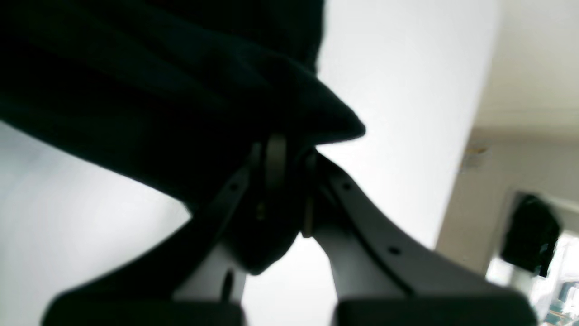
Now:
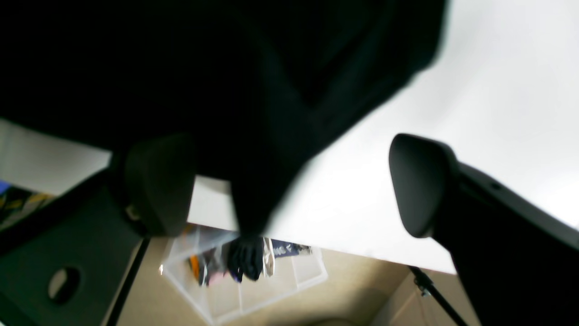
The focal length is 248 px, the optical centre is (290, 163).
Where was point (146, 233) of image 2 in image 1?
on the gripper
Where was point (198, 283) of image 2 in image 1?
out of view
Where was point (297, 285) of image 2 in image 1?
out of view
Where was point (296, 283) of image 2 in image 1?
out of view
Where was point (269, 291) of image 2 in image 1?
out of view
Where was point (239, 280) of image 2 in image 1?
out of view
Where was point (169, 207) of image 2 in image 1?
on the gripper
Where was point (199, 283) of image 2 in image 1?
out of view
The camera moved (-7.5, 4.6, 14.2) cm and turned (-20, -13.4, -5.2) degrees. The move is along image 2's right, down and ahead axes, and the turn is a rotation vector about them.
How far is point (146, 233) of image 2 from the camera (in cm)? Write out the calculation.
In image 1: it moves with the camera, so can't triangulate
Estimated depth ≈ 7.2 cm
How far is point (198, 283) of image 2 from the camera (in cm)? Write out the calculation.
In image 1: out of view, so can't triangulate
Estimated depth ≈ 95.9 cm
